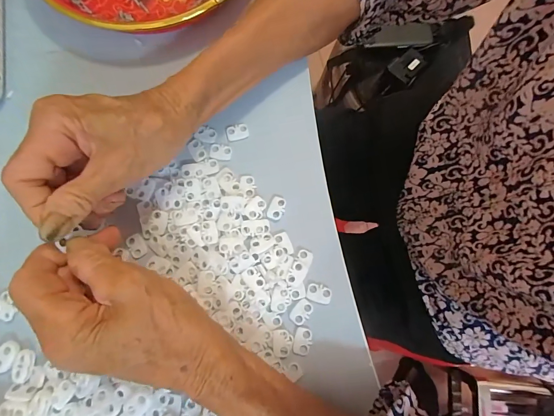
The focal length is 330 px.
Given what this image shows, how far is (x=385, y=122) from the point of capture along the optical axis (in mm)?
489

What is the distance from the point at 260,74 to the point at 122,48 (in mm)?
136

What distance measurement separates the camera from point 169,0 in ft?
0.98

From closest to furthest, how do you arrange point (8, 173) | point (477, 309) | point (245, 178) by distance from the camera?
point (8, 173), point (245, 178), point (477, 309)

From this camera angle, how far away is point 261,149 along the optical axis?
274 mm

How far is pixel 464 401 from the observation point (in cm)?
89.2

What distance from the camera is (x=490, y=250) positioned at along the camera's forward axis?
10.81 inches

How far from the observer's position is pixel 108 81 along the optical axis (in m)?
0.29

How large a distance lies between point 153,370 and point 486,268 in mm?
258

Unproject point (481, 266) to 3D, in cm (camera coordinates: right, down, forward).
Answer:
(17.2, 4.9, 27.9)

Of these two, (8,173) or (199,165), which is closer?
(8,173)

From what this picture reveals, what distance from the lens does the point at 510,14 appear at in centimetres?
23.0

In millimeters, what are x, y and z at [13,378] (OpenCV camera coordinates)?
(-185, 120, 234)

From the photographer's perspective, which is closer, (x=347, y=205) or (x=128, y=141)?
(x=128, y=141)

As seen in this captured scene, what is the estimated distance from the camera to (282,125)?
0.921ft

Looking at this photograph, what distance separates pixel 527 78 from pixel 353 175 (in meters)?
0.29

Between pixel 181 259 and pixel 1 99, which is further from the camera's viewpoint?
pixel 1 99

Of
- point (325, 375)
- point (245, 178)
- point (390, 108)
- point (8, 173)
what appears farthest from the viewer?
point (390, 108)

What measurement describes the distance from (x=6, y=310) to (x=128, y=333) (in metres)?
0.15

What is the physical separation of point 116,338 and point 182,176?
13.5 cm

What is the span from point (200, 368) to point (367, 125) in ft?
1.38

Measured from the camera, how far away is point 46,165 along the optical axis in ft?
0.64

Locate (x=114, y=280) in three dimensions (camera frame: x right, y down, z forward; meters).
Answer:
(-0.087, 0.039, 0.177)
